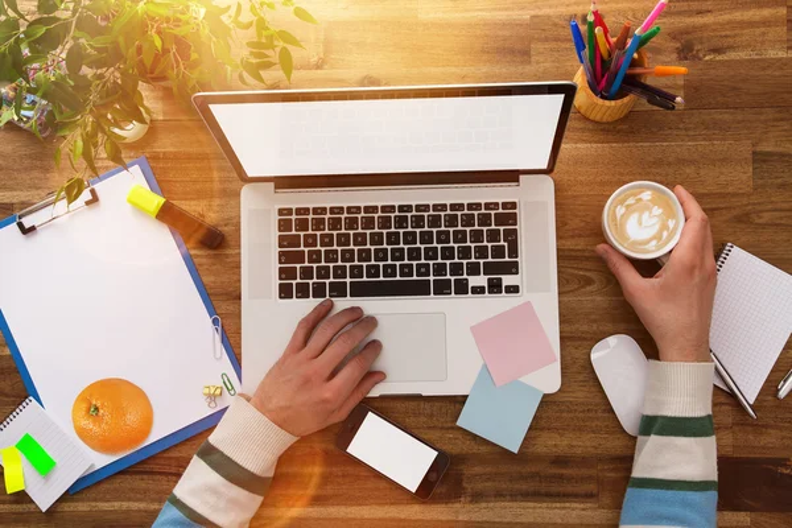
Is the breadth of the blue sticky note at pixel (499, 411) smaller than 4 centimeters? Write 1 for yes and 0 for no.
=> 0
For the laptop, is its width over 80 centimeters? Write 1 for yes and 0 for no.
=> 0
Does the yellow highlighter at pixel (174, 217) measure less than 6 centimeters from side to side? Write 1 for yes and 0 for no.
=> 1
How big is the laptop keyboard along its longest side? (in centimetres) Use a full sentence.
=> At full length, the laptop keyboard measures close to 27.6 centimeters.
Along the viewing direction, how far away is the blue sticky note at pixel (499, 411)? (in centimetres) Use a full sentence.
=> The scene depth at the blue sticky note at pixel (499, 411) is 102.2 centimeters.
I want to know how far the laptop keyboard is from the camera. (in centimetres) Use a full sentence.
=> The z-distance from the camera to the laptop keyboard is 101.8 centimeters.
